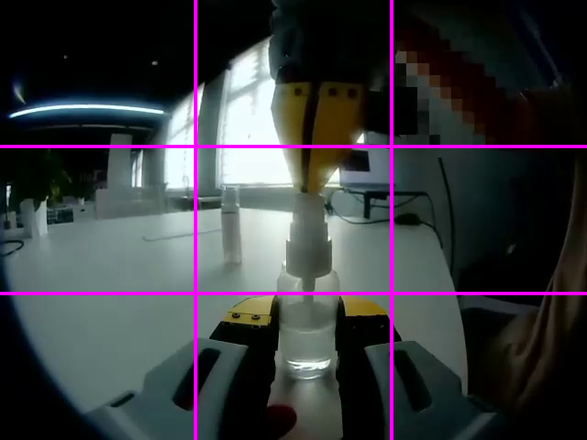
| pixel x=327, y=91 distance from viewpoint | 83 mm |
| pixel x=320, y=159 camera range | 90 mm |
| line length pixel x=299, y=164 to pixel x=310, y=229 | 33 mm |
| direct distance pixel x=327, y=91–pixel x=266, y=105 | 2075 mm |
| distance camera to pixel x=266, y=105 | 1818 mm |
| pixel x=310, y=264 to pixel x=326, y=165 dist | 47 mm |
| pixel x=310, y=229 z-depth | 86 mm |
